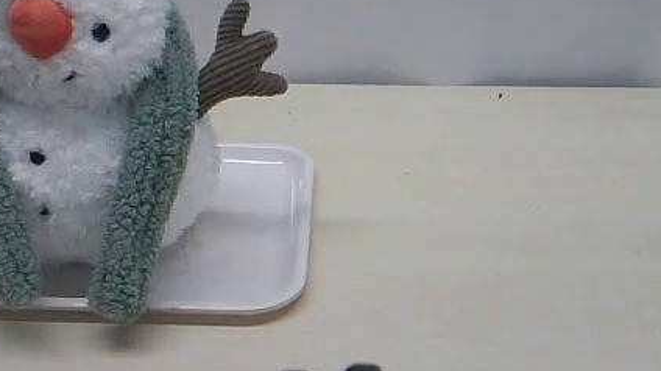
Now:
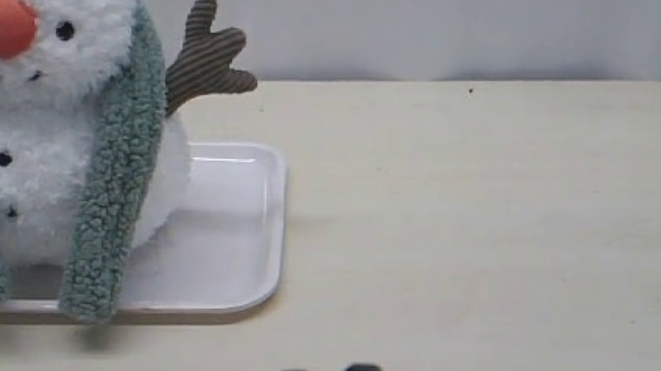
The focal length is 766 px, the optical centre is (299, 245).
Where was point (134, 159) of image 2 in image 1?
[166, 160]
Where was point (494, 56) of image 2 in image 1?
[524, 62]
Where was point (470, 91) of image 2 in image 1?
[499, 96]
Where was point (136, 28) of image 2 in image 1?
[169, 31]
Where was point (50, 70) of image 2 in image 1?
[85, 71]
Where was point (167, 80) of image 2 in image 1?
[199, 82]
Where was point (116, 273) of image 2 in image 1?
[145, 272]
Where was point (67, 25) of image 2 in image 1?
[103, 27]
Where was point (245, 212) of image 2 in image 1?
[272, 215]
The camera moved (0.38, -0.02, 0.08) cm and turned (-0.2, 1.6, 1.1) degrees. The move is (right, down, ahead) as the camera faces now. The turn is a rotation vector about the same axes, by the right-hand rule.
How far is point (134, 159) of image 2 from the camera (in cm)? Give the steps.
Same point in image 1: (166, 160)
Lens distortion: small
Corrected for the turn = (166, 160) rotated by (0.2, -1.6, -1.1) degrees = (142, 160)
Parallax in x = 142 - 134 = 8 px, too small to triangulate
Depth ≈ 38.6 cm
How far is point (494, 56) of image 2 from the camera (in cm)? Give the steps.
Same point in image 1: (524, 62)
Lens distortion: small
Corrected for the turn = (524, 62) rotated by (0.2, -1.6, -1.1) degrees = (498, 57)
Parallax in x = 498 - 494 = 4 px, too small to triangulate
Depth ≈ 68.7 cm
